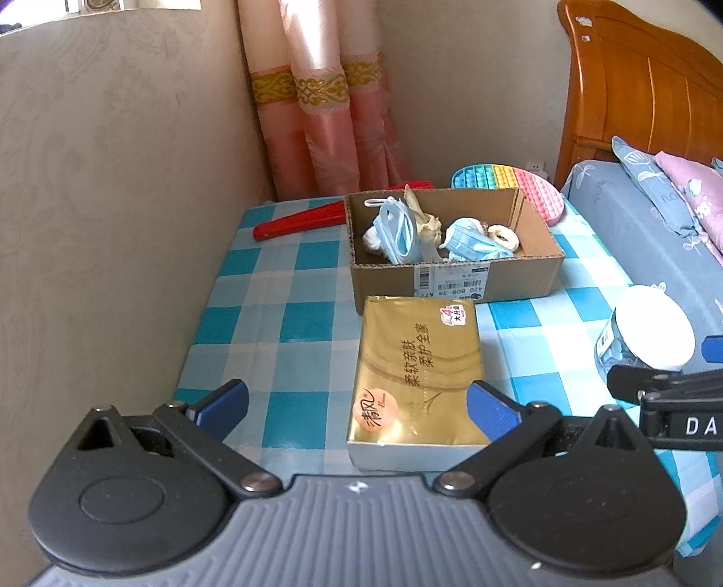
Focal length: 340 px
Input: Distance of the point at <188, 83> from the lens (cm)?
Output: ~31.0 centimeters
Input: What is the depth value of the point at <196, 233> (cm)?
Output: ~36.6 centimeters
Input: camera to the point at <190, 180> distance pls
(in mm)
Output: ~346 millimeters
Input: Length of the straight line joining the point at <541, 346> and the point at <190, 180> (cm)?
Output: ~42.8 centimeters
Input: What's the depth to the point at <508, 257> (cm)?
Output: ~31.6 centimeters
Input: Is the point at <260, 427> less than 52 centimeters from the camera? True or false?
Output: true
